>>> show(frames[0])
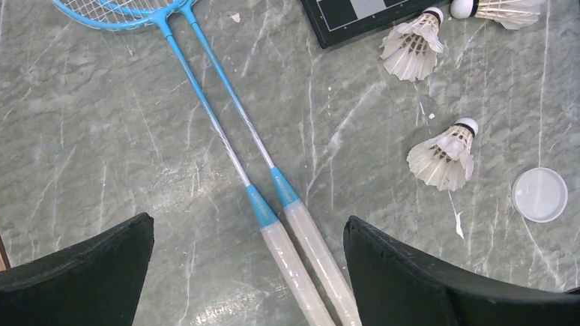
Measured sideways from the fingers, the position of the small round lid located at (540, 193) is 0.347 m to the right.
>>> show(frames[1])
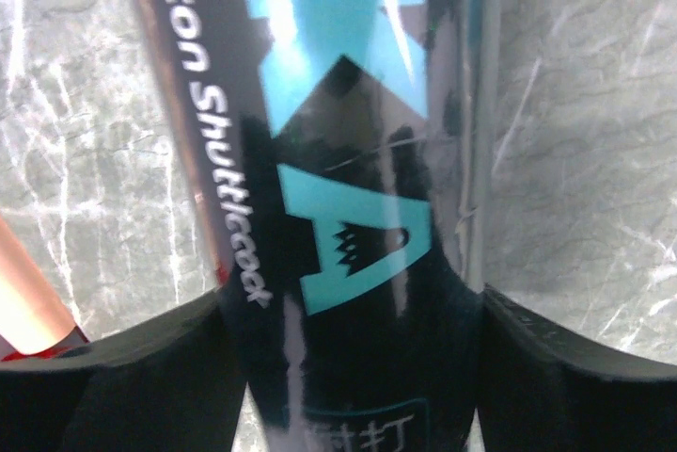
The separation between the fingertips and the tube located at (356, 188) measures 0.083 m.
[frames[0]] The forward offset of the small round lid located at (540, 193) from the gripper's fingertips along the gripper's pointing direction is 0.159 m.
